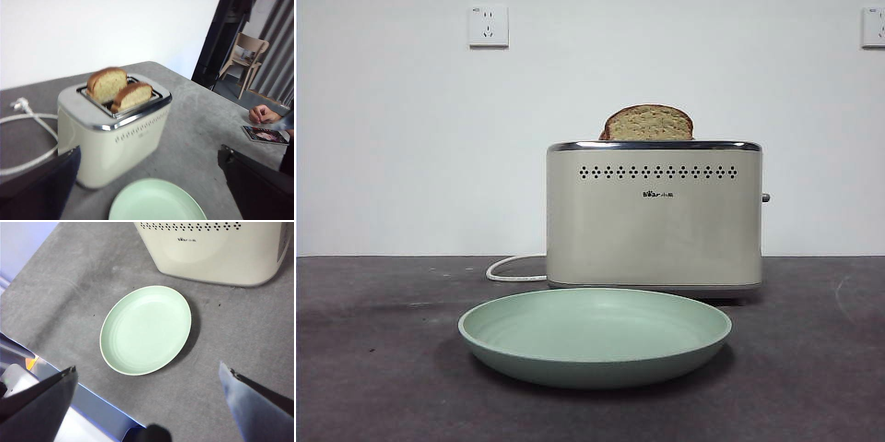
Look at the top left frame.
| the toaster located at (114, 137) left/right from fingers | Left by 65 millimetres |
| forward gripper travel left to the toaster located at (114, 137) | 224 millimetres |
